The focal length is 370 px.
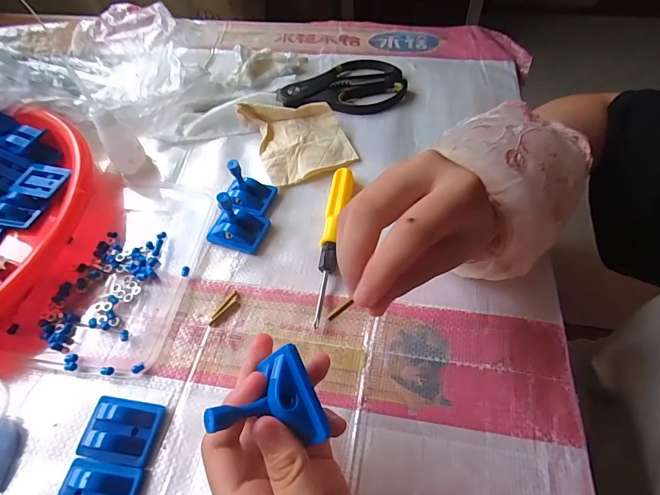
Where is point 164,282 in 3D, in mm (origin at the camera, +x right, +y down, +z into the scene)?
(-129, 27, 289)

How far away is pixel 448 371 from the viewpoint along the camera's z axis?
0.773 feet

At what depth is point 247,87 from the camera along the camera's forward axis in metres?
0.419

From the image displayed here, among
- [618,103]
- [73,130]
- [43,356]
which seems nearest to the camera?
[43,356]

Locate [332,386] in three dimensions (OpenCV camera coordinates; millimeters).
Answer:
(2, 89, 237)

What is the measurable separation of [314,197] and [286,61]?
20.0cm

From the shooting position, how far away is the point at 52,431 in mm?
233

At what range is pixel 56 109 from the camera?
373mm

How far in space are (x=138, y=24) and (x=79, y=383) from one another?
378 millimetres

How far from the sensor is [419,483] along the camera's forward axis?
20.4 centimetres

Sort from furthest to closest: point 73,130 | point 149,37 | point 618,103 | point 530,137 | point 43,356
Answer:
point 149,37
point 73,130
point 618,103
point 43,356
point 530,137

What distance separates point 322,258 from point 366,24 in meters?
0.376

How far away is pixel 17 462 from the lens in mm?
225

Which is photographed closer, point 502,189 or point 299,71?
point 502,189

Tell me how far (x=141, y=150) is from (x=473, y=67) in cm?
37.6

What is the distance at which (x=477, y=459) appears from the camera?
8.27 inches

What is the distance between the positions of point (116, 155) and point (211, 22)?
0.290m

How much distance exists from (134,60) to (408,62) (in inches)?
12.38

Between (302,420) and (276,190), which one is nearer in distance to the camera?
(302,420)

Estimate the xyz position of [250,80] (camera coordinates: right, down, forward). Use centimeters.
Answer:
(-8.8, -18.6, 41.4)

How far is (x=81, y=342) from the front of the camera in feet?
0.853

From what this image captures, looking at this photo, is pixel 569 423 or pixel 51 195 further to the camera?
pixel 51 195

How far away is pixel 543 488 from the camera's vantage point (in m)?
0.199
